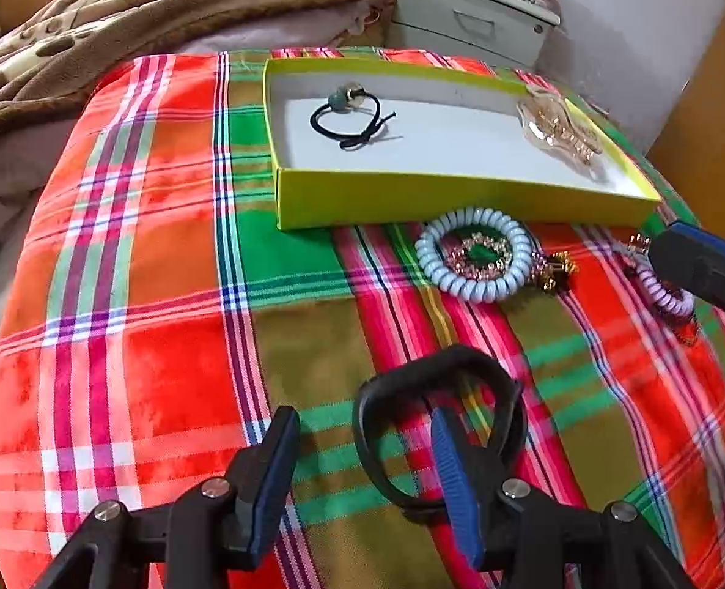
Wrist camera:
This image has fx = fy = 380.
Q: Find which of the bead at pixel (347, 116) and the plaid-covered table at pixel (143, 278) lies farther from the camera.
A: The bead.
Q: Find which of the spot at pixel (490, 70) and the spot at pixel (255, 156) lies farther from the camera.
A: The spot at pixel (490, 70).
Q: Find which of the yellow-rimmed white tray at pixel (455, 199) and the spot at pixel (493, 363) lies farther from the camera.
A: The yellow-rimmed white tray at pixel (455, 199).
